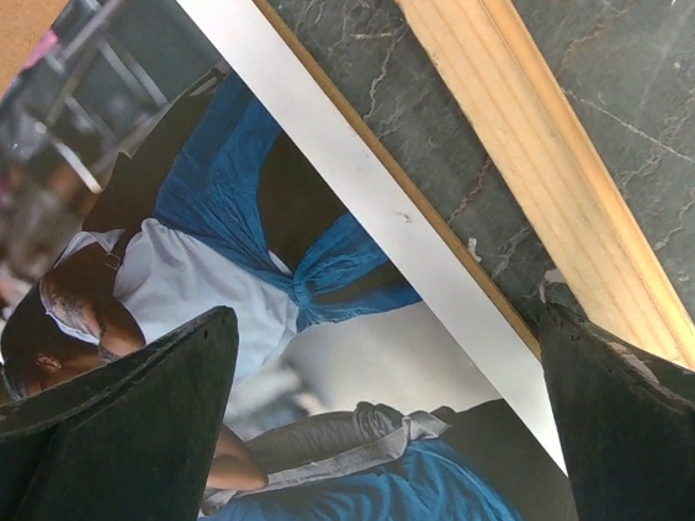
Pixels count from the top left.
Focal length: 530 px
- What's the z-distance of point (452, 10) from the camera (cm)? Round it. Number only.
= 12
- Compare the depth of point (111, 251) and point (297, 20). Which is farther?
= point (111, 251)
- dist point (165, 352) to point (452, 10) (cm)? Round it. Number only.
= 10
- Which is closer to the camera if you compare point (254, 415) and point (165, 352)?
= point (165, 352)
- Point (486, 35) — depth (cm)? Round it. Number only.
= 12
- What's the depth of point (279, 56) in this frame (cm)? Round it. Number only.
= 14
